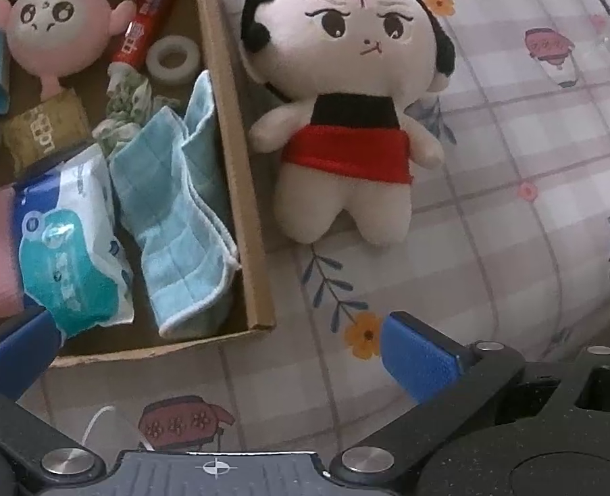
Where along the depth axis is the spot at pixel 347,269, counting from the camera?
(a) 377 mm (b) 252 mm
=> (a)
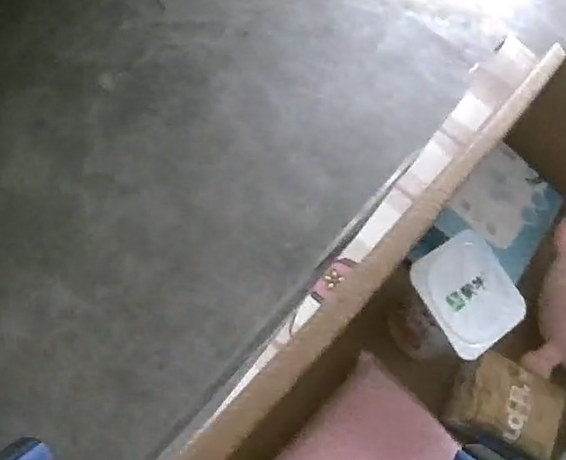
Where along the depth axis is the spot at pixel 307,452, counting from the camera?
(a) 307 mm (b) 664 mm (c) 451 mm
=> (a)
